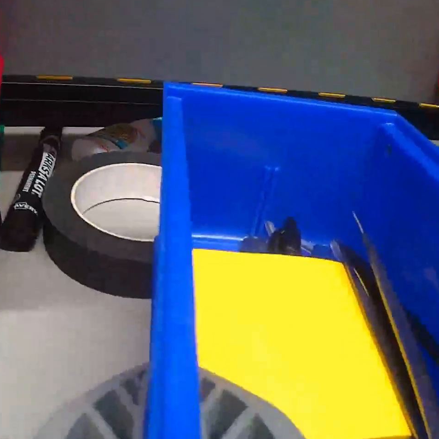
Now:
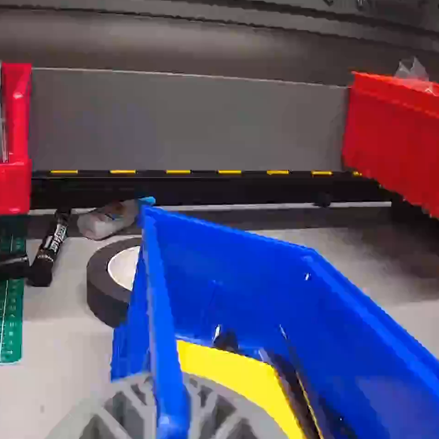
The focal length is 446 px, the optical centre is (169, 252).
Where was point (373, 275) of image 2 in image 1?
out of view
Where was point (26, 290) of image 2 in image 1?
out of view
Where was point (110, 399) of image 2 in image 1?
on the gripper
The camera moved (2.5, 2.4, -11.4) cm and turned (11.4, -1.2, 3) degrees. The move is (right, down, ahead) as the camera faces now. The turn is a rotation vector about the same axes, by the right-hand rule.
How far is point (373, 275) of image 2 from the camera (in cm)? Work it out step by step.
In image 1: out of view, so can't triangulate
Estimated depth ≈ 41.0 cm
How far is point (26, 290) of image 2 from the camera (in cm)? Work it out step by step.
In image 1: out of view, so can't triangulate
Estimated depth ≈ 34.4 cm
